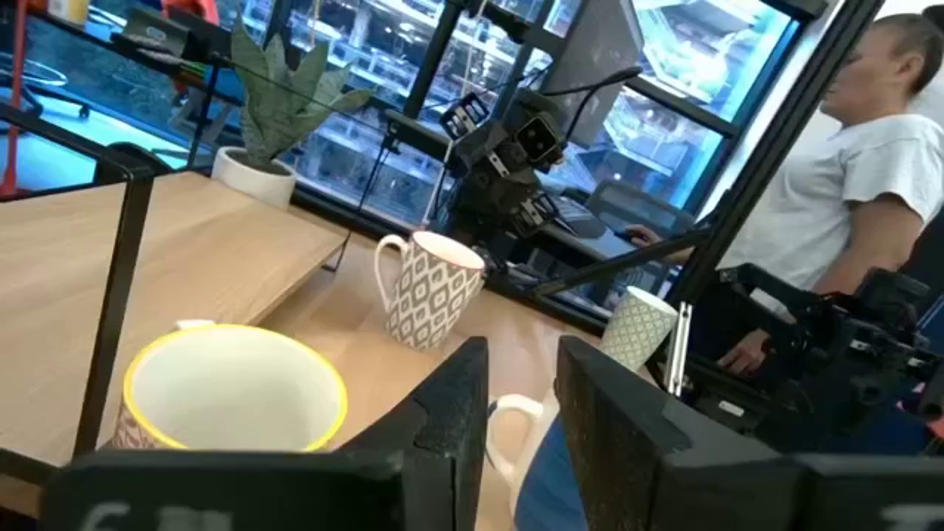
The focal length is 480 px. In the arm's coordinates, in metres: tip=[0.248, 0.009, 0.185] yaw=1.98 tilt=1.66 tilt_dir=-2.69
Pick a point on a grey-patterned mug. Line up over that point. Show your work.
Grey-patterned mug: at (427, 288)
Spot straight below the gripper: below the picture
Gap right in the picture: about -0.016 m
Gap up in the picture: about 0.365 m
Picture right, in the arm's axes = (cos(yaw), sin(yaw)) = (cos(1.98), sin(1.98)) = (-0.398, 0.917)
Picture up, in the arm's axes = (-sin(yaw), cos(yaw)) = (-0.917, -0.398)
Move = gap right * picture right + gap up * picture up = -0.016 * (-0.398, 0.917) + 0.365 * (-0.917, -0.398) = (-0.328, -0.160) m
Goal = tip + move = (0.248, 0.009) + (-0.328, -0.160) = (-0.080, -0.151) m
Length of the move = sqrt((-0.328)^2 + (-0.160)^2) = 0.365 m
Lined up already (within 0.02 m)? 0.365 >= 0.02, so no
